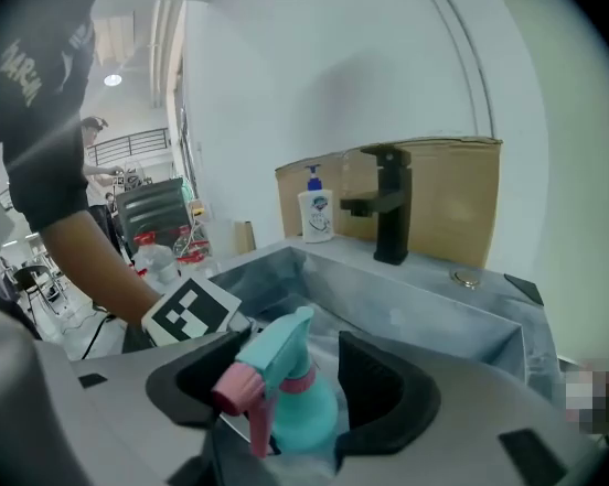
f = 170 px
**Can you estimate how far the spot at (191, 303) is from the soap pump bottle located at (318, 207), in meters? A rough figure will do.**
About 0.30 m.

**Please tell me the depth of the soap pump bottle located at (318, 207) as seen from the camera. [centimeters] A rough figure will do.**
About 36 cm.

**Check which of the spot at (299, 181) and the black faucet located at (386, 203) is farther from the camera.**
The spot at (299, 181).

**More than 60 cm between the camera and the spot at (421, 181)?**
No.

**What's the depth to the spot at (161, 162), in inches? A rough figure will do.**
About 149 in.

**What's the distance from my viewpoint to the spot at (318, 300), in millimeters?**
About 374 mm.

